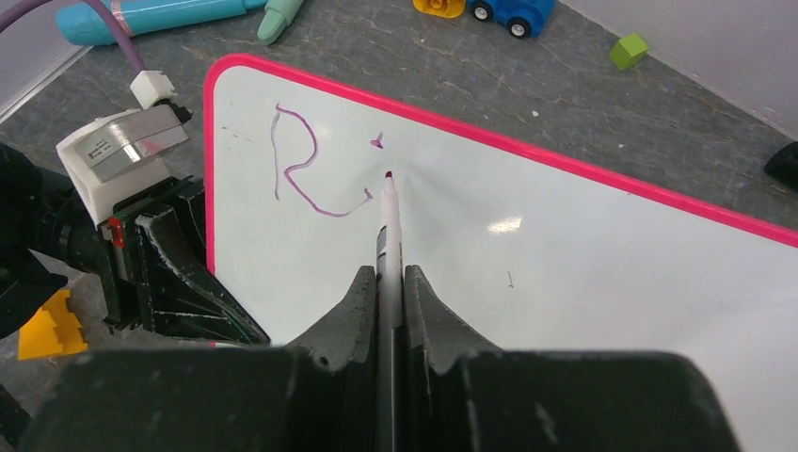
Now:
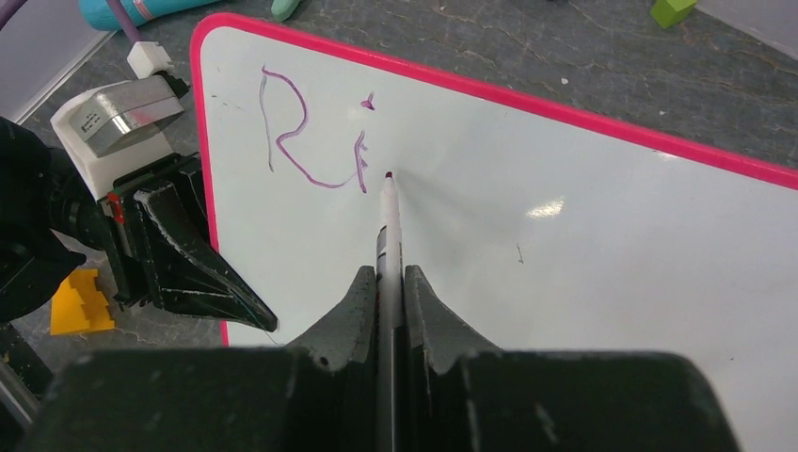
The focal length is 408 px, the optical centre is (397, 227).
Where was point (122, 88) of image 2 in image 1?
[134, 117]
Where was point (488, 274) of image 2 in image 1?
[481, 297]
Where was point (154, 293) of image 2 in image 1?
[146, 316]
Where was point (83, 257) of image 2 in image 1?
[64, 279]
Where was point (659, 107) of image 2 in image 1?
[618, 141]
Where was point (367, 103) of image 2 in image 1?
[376, 141]
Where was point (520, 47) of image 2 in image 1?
[495, 81]
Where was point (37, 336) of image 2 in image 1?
[1, 362]
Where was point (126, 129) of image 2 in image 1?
[136, 157]
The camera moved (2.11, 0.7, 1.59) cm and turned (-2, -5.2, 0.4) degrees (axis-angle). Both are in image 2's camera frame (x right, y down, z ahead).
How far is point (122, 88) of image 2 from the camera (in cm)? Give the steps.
Same point in image 1: (134, 117)
Lens distortion: small
With the camera's turn undone = (134, 117) rotated by (2, 5.2, -0.4) degrees = (181, 109)
Shift in x = 181 − 122 = 59 px
Pixels from centre = 181 − 397 = -216 px
Depth = (focal length × move right − pixels from centre × move ahead) ÷ shift = (408 × 2.11 − (-216) × 1.59) ÷ 59 = (860.88 − (-343.44)) ÷ 59 = 1204.32 ÷ 59 = 20.4 cm
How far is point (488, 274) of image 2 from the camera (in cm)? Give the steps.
Same point in image 1: (481, 297)
Lens distortion: small
With the camera's turn undone = (481, 297) rotated by (2, 5.2, -0.4) degrees = (520, 283)
Shift in x = 520 − 488 = 32 px
Pixels from centre = 520 − 397 = 123 px
Depth = (focal length × move right − pixels from centre × move ahead) ÷ shift = (408 × 2.11 − 123 × 1.59) ÷ 32 = (860.88 − 195.57) ÷ 32 = 665.31 ÷ 32 = 20.8 cm
